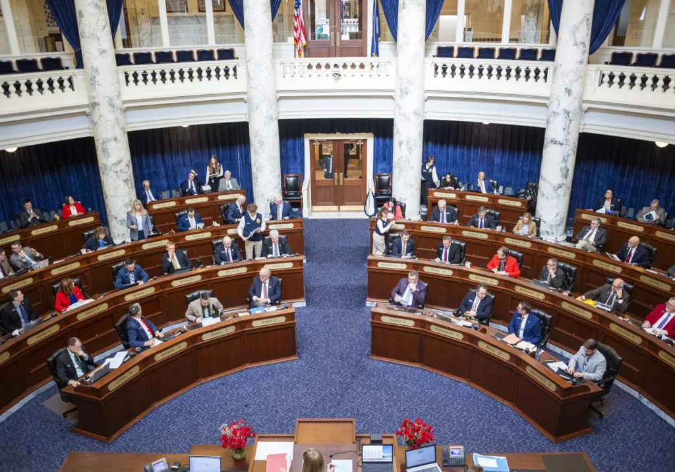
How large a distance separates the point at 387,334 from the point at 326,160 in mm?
7262

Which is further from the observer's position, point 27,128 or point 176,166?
point 176,166

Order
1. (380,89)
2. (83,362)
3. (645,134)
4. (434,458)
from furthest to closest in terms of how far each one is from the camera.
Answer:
(380,89), (645,134), (83,362), (434,458)

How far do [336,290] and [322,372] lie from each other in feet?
7.90

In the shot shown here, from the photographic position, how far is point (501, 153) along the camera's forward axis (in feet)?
45.4

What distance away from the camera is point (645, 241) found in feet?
32.7

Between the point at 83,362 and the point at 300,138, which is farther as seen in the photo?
the point at 300,138

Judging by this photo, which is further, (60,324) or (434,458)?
(60,324)

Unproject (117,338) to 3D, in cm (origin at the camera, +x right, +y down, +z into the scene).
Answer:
(-336, 156, 856)

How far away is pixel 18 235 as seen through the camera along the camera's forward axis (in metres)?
10.2

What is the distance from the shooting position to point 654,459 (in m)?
6.30

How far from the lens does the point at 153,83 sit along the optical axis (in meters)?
11.6

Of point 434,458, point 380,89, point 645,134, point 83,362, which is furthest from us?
point 380,89

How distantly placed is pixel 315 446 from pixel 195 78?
29.5ft

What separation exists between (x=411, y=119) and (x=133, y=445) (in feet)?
27.0

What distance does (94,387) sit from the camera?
6.36 m

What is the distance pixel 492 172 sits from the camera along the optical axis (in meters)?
14.1

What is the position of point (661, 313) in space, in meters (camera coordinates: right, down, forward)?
(4.33, 1.04, 7.51)

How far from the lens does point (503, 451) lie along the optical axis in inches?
255

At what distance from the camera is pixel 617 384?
7.58m

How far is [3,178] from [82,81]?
10.4ft

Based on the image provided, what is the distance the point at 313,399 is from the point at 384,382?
1036mm

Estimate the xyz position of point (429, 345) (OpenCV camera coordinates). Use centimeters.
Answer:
(129, 155, 790)
